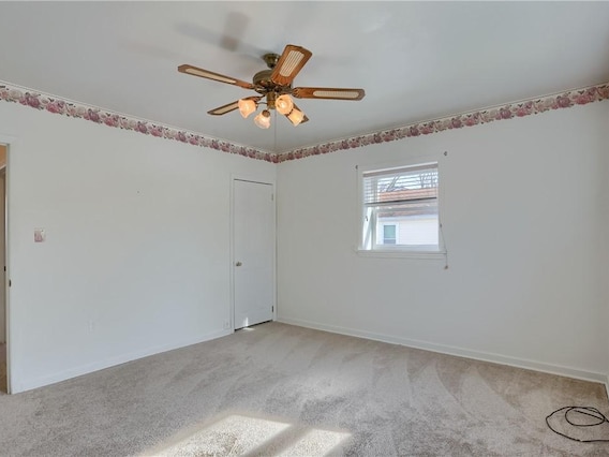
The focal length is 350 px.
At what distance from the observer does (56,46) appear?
7.67 ft

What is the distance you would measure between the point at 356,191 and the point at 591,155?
7.53 feet

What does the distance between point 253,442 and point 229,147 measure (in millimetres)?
3464

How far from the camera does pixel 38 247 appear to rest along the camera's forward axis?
3.04 metres

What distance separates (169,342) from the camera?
3911 mm

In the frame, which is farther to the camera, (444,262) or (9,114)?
(444,262)

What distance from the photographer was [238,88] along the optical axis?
295 cm

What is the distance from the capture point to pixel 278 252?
203 inches

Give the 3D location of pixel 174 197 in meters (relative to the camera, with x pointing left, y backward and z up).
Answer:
(1.47, -4.00, 0.35)

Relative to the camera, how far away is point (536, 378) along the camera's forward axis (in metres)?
2.91

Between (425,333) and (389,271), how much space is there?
0.76 meters

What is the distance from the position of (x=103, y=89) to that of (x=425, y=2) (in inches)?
102

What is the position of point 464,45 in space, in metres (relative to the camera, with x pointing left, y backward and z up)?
(-1.05, -2.26, 1.20)

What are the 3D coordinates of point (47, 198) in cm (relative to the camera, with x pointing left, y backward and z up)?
(222, -310, 26)

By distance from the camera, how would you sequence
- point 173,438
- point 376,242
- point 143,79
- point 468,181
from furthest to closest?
point 376,242 → point 468,181 → point 143,79 → point 173,438

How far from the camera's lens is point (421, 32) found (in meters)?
2.13

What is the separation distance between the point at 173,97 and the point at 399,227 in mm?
2721

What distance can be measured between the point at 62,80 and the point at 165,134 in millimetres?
1169

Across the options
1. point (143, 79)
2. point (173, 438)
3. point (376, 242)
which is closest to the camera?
point (173, 438)

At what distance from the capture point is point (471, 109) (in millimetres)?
3411

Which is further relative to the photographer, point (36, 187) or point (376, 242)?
point (376, 242)

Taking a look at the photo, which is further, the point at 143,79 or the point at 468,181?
the point at 468,181

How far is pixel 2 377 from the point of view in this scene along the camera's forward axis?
321 cm
